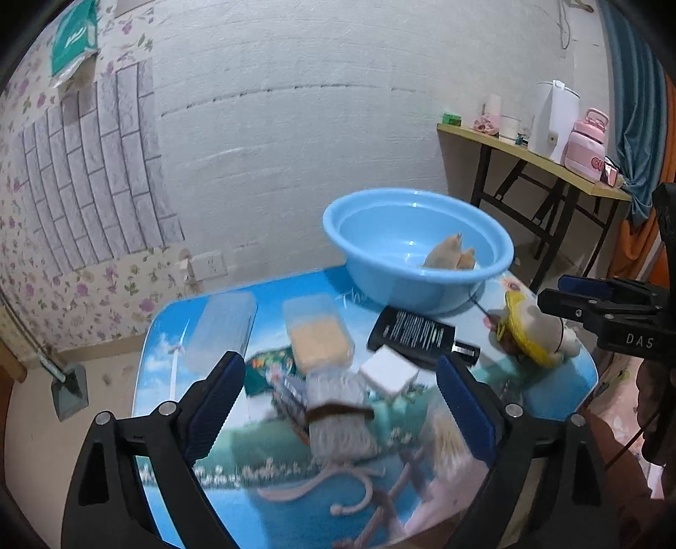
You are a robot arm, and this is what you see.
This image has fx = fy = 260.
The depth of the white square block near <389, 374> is 9 inches.
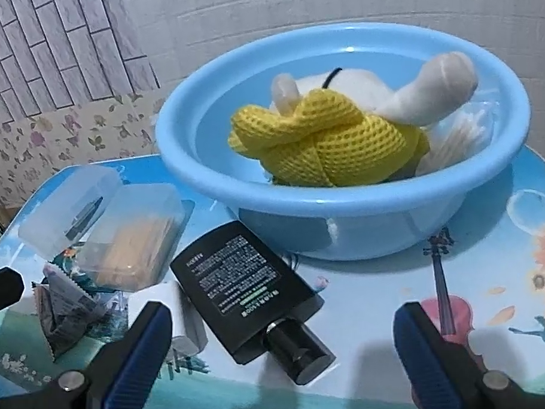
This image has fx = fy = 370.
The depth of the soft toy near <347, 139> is 6 inches.
